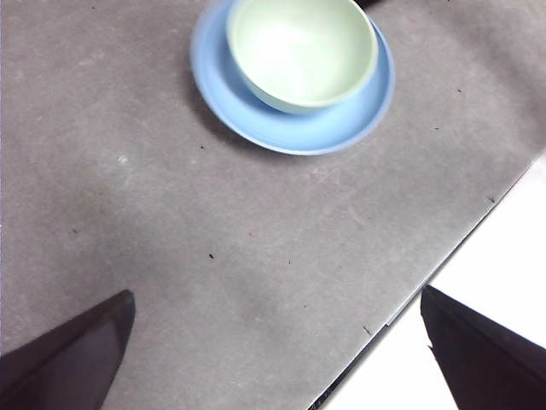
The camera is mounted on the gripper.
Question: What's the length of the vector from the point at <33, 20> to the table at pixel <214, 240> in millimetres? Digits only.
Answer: 350

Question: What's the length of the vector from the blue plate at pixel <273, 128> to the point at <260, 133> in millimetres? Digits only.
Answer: 23

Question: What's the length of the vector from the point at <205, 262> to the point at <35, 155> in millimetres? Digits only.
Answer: 199

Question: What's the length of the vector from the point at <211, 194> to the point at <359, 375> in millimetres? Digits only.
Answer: 217

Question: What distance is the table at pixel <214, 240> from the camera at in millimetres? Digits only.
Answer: 370

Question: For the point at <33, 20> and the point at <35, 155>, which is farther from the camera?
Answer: point at <33, 20>

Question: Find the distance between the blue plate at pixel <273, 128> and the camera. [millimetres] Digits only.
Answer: 432

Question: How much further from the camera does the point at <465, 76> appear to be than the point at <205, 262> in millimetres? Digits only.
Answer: 172

